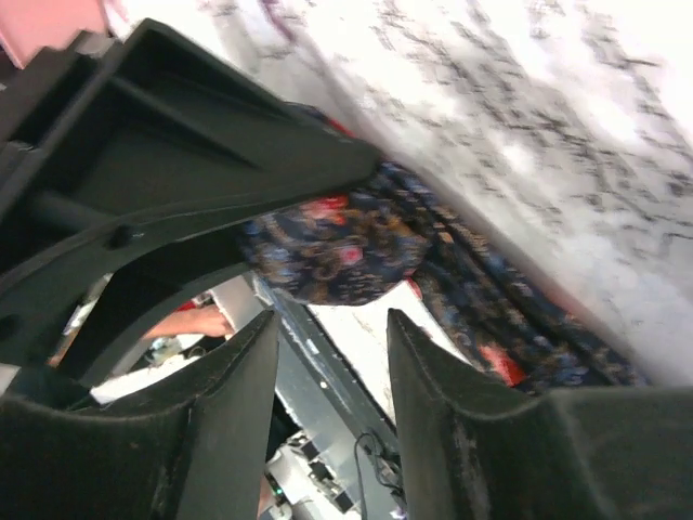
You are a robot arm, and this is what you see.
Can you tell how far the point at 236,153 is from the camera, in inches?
5 inches

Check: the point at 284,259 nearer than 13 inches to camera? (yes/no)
yes

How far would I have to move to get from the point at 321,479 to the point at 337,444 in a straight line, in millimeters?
410 millimeters

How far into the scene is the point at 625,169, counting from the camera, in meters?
0.09 meters

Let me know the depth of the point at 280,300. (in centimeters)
41 centimeters

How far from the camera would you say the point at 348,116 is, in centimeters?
16 centimeters

